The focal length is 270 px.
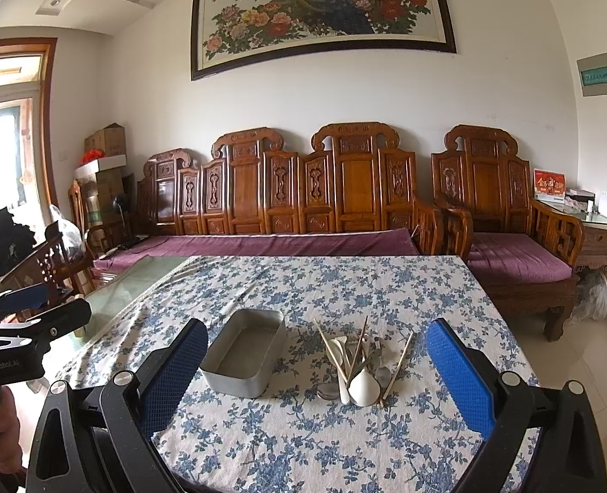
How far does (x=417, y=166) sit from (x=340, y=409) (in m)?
1.48

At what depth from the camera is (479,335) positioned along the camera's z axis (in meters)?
0.48

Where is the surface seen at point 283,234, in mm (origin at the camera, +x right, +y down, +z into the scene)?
(-118, -69, 1606)

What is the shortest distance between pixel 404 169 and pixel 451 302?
1.04 meters

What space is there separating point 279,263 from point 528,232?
1.51 metres

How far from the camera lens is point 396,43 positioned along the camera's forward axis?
4.023ft

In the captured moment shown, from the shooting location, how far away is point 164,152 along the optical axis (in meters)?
1.82

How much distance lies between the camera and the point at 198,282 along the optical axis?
86.9 centimetres

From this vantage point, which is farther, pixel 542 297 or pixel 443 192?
pixel 443 192

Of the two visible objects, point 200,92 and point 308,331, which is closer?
point 308,331

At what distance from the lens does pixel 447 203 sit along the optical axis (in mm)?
1192

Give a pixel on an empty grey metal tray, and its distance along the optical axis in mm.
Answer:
(244, 352), 536 mm

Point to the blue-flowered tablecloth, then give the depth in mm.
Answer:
(319, 445), 318 mm

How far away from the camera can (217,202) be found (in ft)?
5.79

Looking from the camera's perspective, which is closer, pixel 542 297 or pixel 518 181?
pixel 542 297

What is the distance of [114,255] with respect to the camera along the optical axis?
5.025 feet

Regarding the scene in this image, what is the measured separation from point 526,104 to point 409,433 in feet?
6.43

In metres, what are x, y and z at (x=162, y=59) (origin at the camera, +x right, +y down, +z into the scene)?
(-1.191, -1.536, 1.585)

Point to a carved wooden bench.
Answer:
[319, 197]

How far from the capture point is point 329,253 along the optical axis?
127.8cm
